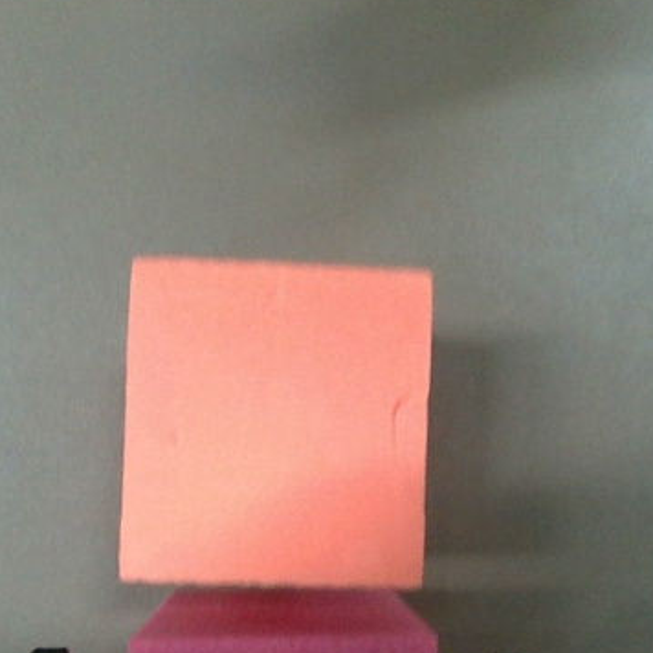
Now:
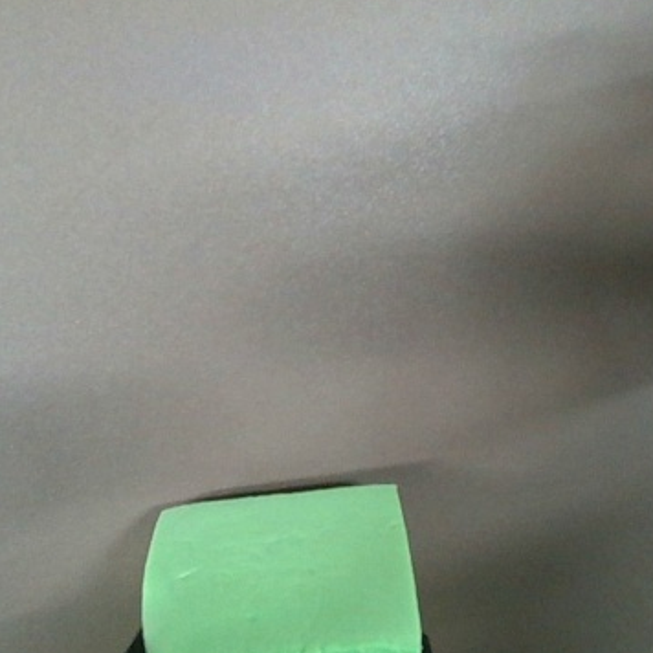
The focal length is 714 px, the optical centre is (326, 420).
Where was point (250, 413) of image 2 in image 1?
out of view
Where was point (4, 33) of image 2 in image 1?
out of view
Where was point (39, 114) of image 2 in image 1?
out of view
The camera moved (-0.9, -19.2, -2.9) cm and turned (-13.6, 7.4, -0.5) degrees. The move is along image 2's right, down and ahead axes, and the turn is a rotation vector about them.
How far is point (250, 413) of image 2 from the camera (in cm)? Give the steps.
In image 1: out of view, so can't triangulate
Depth ≈ 19.0 cm
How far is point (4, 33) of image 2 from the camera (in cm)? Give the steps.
In image 1: out of view, so can't triangulate
Depth ≈ 16.5 cm
